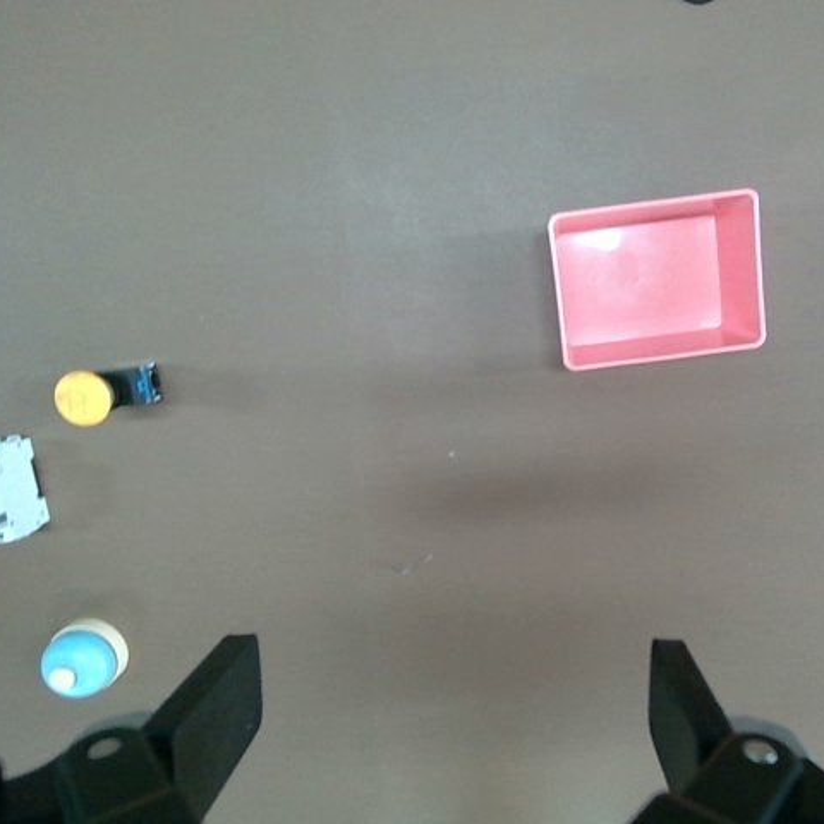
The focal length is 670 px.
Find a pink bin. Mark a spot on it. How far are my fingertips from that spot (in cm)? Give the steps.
Where the fingertips would meet: at (461, 656), depth ≈ 16.4 cm
Pink bin: at (656, 275), depth ≈ 52.4 cm
Ahead = object depth - fingertip depth = 52.4 - 16.4 = 36.0 cm
Right of the fingertips ≈ 13.0 cm
Down from the fingertips ≈ -17.0 cm
Total distance = sqrt(ahead^2 + right^2 + down^2) = sqrt(36.0^2 + 13.0^2 + (-17.0)^2) = 41.9 cm
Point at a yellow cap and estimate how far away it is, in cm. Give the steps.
Position in the image: (83, 393)
Edge pixels: (63, 378), (104, 419)
Apparent size = sqrt((104 - 63)^2 + (419 - 378)^2) = 58 px
Actual size ≈ 4.0 cm
Depth = focal length * actual size / apparent size = 670 * 4.0 / 58 = 46.2 cm
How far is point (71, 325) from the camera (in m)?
0.53
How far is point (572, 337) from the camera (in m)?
0.53
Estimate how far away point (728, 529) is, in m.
0.57
